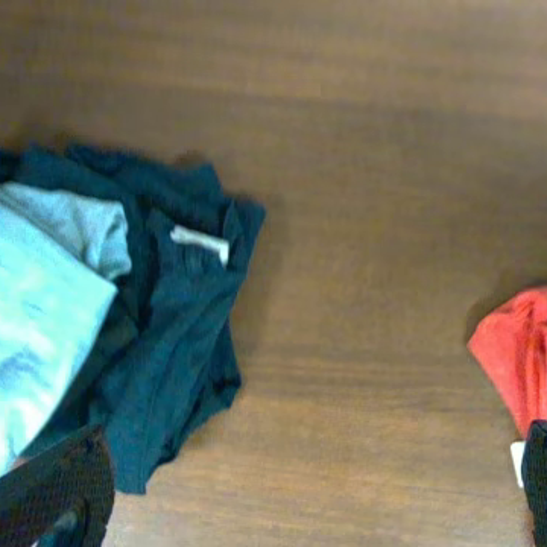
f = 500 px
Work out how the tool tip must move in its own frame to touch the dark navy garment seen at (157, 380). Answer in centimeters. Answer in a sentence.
It's 11.6 centimetres left, 14.8 centimetres down and 20.8 centimetres forward in the gripper's frame.
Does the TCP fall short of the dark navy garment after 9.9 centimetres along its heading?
Yes.
